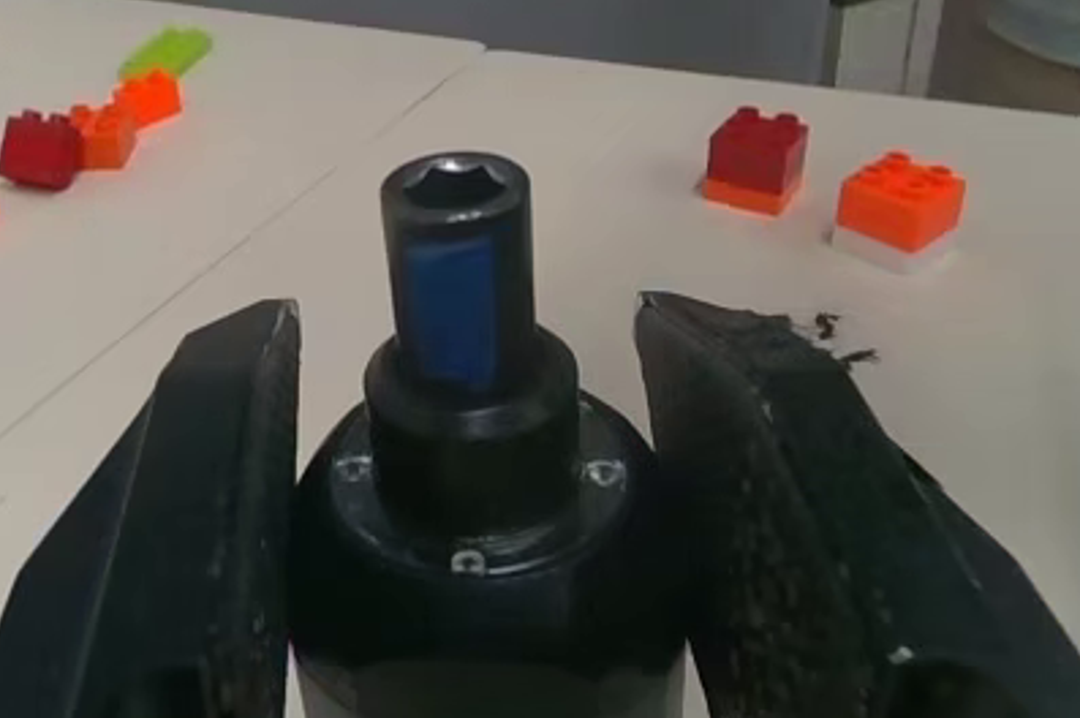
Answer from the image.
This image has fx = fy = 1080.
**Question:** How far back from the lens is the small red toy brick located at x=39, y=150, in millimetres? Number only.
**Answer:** 451

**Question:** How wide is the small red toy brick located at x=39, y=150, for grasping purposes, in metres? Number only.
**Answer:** 0.034

